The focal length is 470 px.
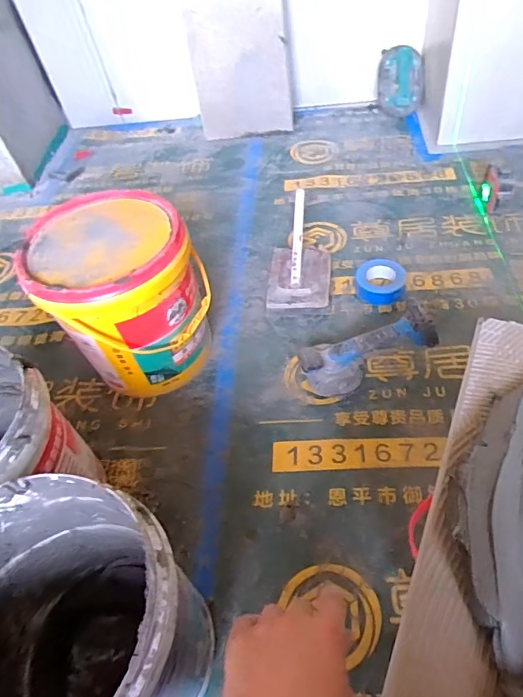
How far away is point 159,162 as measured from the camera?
1.747 metres

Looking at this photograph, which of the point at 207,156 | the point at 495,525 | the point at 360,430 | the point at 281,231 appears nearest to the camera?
the point at 495,525

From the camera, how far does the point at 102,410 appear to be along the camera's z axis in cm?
104.4

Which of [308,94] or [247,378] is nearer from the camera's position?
[247,378]

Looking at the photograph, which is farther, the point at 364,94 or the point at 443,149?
the point at 364,94

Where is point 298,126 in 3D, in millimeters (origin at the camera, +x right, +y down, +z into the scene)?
(141, -810, 1737)

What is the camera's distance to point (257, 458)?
94.1 cm

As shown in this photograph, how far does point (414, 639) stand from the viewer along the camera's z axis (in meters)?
0.429

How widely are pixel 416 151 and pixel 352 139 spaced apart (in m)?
0.236

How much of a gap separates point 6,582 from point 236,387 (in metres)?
0.559

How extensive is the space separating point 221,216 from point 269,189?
7.71 inches

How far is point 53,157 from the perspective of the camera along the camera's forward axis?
1834mm

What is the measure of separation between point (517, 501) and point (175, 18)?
1.847 m

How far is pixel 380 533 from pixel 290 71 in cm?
161.8

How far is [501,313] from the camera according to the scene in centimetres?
110.1

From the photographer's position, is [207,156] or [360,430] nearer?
[360,430]

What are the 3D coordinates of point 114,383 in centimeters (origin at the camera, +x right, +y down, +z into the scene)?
(-32.7, 8.2, 108.8)

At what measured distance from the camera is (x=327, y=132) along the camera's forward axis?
1.716 metres

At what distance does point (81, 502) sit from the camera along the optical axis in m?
0.638

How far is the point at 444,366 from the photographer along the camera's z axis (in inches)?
39.86

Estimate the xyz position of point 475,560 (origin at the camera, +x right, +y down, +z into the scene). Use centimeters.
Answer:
(20.3, 20.0, 42.4)

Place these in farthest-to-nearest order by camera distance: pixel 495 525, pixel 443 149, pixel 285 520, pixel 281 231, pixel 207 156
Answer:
1. pixel 207 156
2. pixel 443 149
3. pixel 281 231
4. pixel 285 520
5. pixel 495 525

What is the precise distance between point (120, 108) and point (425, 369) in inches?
65.07
